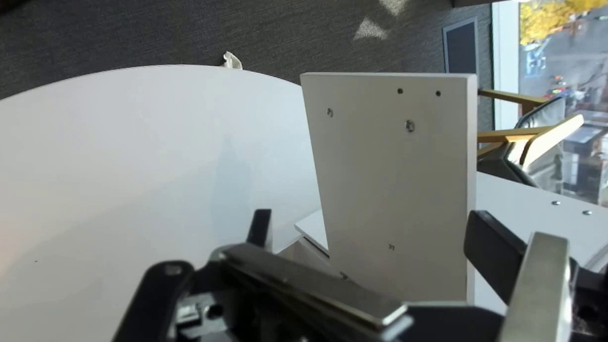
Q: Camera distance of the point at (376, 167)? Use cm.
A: 29.9
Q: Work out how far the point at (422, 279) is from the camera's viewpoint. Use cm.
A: 30.7
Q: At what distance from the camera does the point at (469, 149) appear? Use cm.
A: 22.2
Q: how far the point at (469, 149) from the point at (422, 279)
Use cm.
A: 13.5
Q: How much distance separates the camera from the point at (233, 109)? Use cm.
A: 49.5
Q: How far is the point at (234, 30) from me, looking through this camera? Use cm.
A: 122.3
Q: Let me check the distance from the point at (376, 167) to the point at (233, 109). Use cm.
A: 26.4
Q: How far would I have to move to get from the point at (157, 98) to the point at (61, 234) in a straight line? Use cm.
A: 19.8
